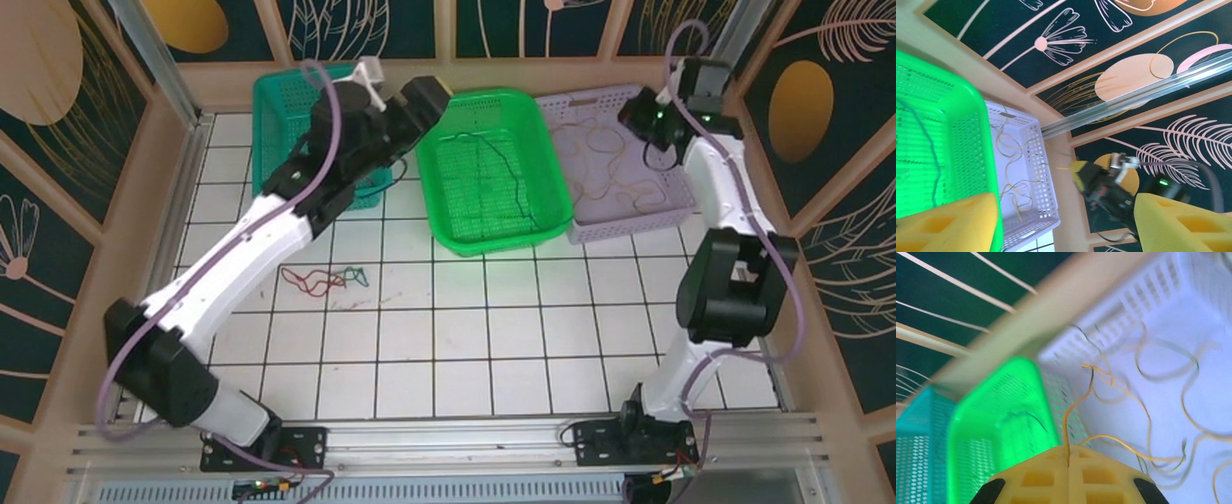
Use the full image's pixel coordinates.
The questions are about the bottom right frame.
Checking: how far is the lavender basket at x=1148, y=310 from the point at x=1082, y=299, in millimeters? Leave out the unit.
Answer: 118
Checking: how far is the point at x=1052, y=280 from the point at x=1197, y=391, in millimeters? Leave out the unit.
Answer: 259
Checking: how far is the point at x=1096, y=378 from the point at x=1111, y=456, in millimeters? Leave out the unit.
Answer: 124
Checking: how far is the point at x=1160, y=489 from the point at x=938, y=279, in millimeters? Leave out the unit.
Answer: 408
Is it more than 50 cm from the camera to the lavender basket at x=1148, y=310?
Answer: No
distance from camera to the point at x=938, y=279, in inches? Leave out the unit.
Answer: 11.3
